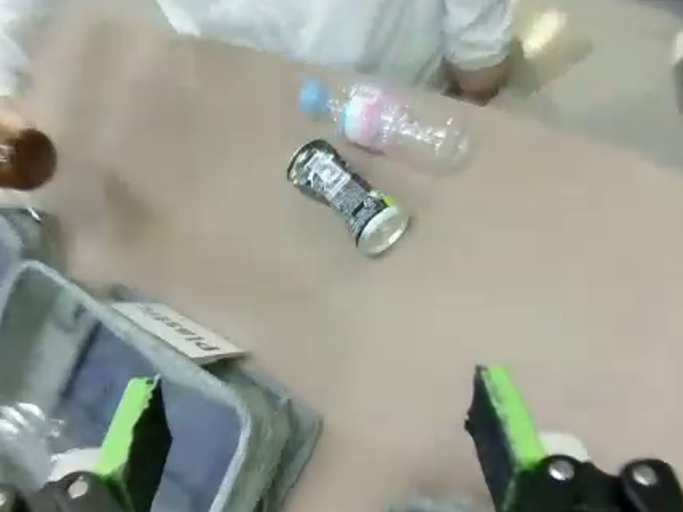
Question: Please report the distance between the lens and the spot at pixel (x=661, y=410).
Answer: about 0.375 m

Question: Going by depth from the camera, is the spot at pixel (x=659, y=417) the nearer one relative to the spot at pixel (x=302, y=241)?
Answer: yes

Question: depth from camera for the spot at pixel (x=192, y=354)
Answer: about 0.431 m

